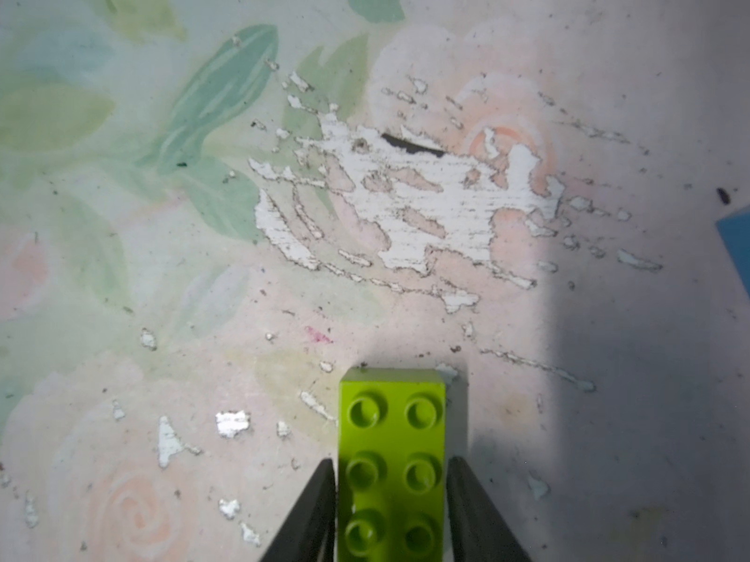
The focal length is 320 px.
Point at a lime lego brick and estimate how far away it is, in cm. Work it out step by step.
Position in the image: (391, 401)
Edges: (339, 464), (444, 466)
Apparent size = √((444 − 339)² + (466 − 464)²) = 105 px
True size ≈ 2.9 cm
Distance from the camera = focal length × true size / apparent size = 320 × 2.9 / 105 = 8.8 cm
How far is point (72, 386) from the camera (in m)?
0.114
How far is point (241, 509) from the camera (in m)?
0.111
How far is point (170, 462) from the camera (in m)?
0.112
